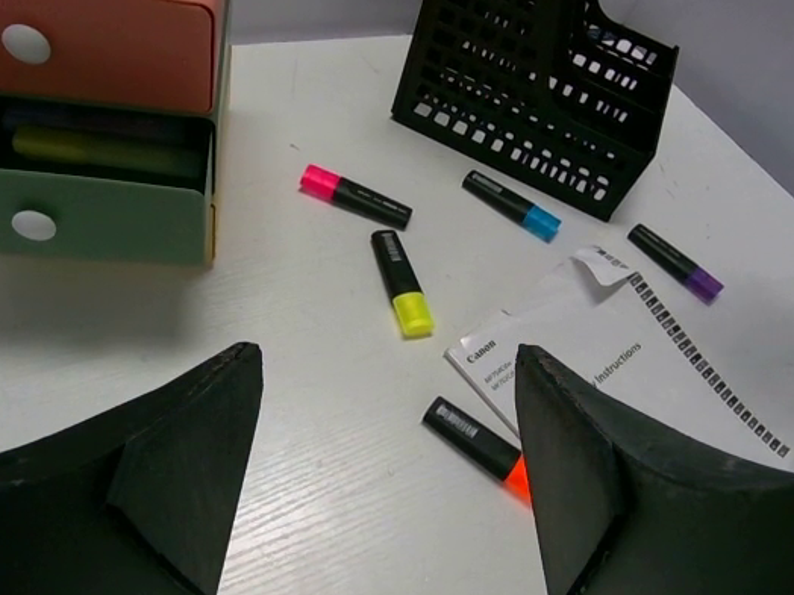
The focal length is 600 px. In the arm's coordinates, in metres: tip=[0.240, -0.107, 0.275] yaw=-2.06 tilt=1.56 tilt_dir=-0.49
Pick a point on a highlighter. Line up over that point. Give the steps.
Highlighter: pixel (399, 277)
Going straight down, the gripper lands at: (282, 590)
Error right in the image ≈ 0.061 m
Error up in the image ≈ 0.240 m
Image right, in the arm's axes = (cos(yaw), sin(yaw)) = (cos(-2.06), sin(-2.06)) = (-0.470, -0.883)
Image up, in the arm's axes = (-sin(yaw), cos(yaw)) = (0.883, -0.470)
Move = error right · image right + error up · image up = 0.061 · (-0.470, -0.883) + 0.240 · (0.883, -0.470) = (0.183, -0.167) m
Goal = tip + move = (0.240, -0.107) + (0.183, -0.167) = (0.423, -0.274) m
Distance to move = √(0.183² + (-0.167)²) = 0.248 m
Lined up before the move (within 0.02 m)? 0.248 ≥ 0.02, so no
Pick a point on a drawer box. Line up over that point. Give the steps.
Drawer box: pixel (70, 11)
Going straight down, the gripper lands at: (282, 590)
Error right in the image ≈ -0.158 m
Error up in the image ≈ 0.216 m
Image right, in the arm's axes = (cos(yaw), sin(yaw)) = (cos(-2.06), sin(-2.06)) = (-0.470, -0.883)
Image up, in the arm's axes = (-sin(yaw), cos(yaw)) = (0.883, -0.470)
Move = error right · image right + error up · image up = -0.158 · (-0.470, -0.883) + 0.216 · (0.883, -0.470) = (0.265, 0.038) m
Goal = tip + move = (0.240, -0.107) + (0.265, 0.038) = (0.505, -0.069) m
Distance to move = √(0.265² + 0.038²) = 0.268 m
Lined up before the move (within 0.02 m)? 0.268 ≥ 0.02, so no
